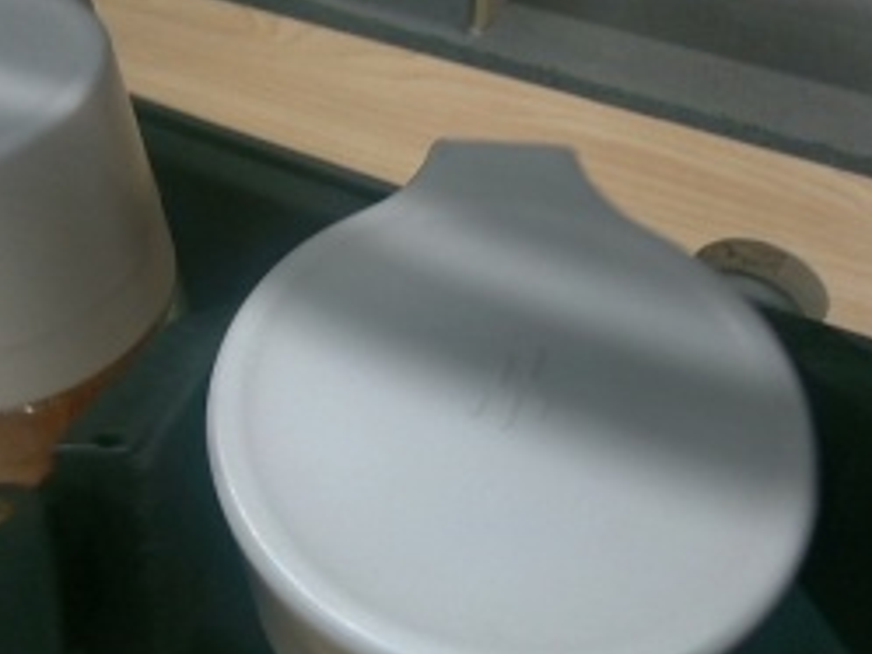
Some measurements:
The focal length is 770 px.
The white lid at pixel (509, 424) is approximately 6.1 cm in width.
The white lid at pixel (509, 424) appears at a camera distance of 7.8 cm.
